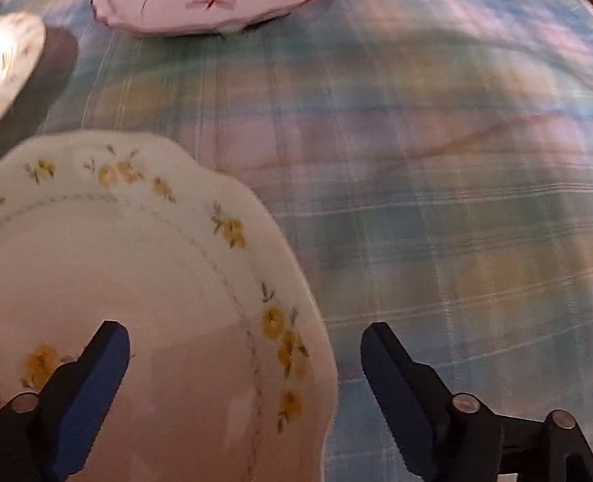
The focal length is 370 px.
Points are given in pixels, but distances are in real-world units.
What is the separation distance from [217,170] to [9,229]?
0.103m

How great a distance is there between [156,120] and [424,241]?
0.146 m

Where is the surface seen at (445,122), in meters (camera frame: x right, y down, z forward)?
(0.083, -0.063, 0.184)

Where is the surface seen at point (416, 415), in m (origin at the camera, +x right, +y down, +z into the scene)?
(0.029, 0.040, 0.076)

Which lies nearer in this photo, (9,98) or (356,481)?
(356,481)

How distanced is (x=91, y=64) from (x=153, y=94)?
6.9 cm

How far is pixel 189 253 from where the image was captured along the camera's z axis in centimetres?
13.3

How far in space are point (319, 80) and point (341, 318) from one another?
0.426 ft

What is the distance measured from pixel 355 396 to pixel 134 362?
84 millimetres

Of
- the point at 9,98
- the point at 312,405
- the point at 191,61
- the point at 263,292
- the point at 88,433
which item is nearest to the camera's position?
the point at 88,433

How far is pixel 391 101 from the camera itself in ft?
0.621

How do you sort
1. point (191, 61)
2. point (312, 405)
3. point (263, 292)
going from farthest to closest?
1. point (191, 61)
2. point (263, 292)
3. point (312, 405)

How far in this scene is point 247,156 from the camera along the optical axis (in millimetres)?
171

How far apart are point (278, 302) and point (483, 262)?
99 mm

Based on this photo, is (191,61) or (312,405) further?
(191,61)

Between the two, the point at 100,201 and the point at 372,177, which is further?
the point at 372,177

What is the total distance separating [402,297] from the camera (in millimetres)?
146

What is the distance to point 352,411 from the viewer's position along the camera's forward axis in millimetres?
127

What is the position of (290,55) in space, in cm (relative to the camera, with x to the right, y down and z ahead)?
(-0.1, -11.1, 20.4)

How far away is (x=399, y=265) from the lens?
152 millimetres

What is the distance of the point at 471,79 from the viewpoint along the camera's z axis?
7.81 inches

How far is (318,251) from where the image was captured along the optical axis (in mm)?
153

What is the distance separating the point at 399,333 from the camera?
0.460ft
